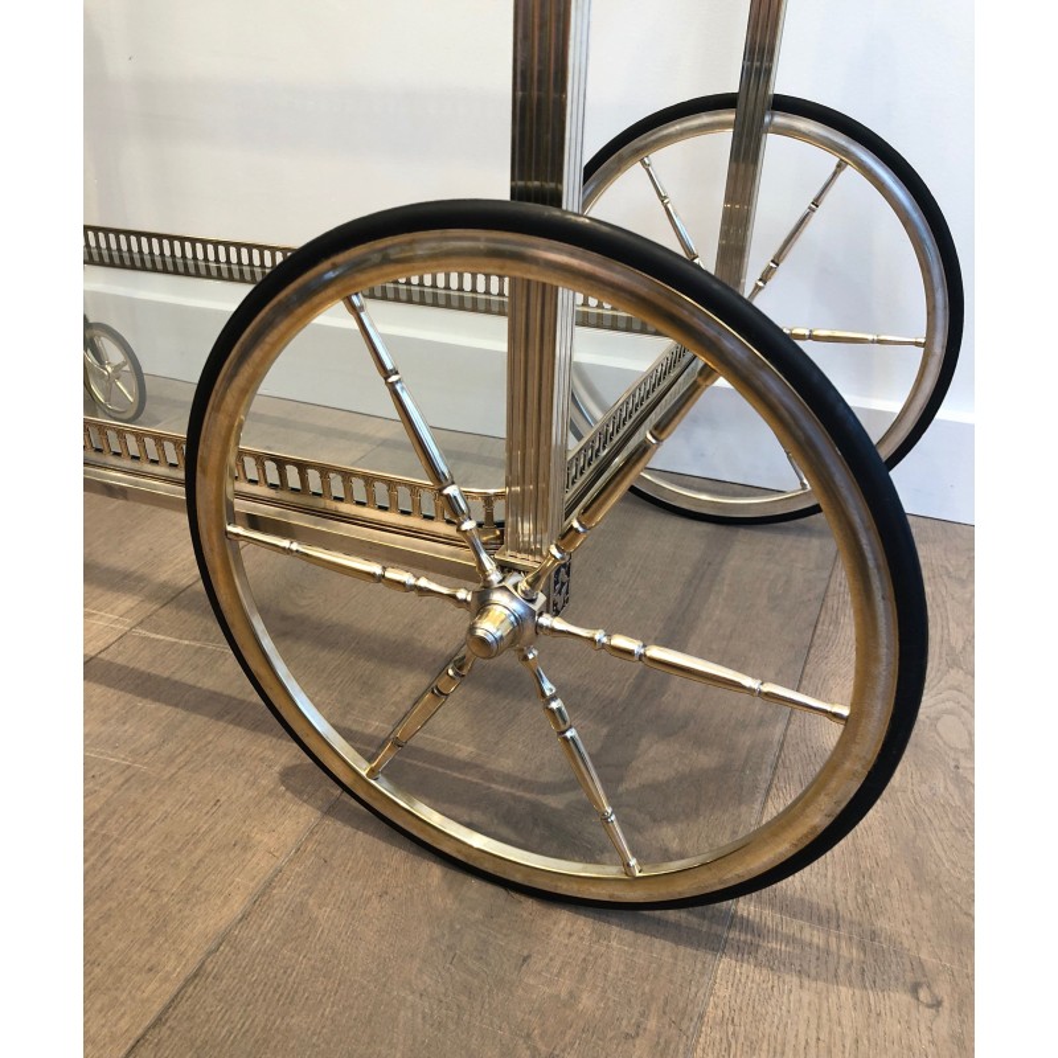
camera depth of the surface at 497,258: 0.605 m
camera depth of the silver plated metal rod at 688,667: 0.660 m
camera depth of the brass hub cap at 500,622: 0.681 m
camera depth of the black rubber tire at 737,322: 0.576 m
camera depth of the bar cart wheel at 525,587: 0.688 m
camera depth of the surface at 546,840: 0.784 m
